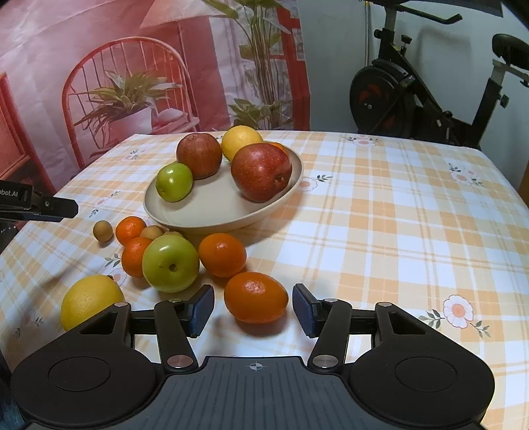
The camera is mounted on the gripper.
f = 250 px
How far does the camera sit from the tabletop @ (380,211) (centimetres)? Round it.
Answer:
Roughly 23 centimetres.
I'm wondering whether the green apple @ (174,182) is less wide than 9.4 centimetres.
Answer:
yep
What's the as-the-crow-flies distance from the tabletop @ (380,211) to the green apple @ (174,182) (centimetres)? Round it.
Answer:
I get 23 centimetres.
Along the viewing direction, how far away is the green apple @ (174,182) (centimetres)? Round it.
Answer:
It's 28 centimetres away.
